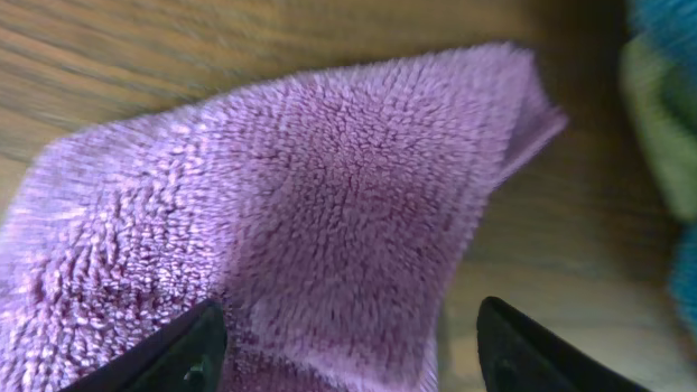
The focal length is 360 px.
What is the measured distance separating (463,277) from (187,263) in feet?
0.306

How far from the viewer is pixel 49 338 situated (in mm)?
108

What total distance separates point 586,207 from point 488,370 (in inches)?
3.00

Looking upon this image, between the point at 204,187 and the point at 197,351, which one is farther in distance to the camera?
the point at 204,187

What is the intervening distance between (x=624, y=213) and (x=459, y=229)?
0.060m

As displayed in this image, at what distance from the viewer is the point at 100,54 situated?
0.375 ft

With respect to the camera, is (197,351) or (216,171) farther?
(216,171)

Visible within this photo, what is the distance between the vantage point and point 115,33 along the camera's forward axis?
0.373ft

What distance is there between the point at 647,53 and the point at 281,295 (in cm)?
12.9

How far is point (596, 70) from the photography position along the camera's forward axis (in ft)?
0.403

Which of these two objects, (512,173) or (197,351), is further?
(512,173)

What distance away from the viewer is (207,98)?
0.117 m

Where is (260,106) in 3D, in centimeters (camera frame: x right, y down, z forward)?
(-2.8, -2.9, 11.7)

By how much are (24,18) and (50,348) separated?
0.336 ft

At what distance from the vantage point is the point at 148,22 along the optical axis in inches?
4.48

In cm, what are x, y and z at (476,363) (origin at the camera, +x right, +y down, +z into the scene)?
(4.7, 6.1, 13.3)

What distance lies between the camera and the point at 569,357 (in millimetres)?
64

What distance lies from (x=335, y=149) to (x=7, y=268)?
108mm

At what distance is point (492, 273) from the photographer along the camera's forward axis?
12.9 cm

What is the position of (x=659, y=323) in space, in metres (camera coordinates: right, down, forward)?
(0.115, 0.047, 0.135)

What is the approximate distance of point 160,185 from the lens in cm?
11.4
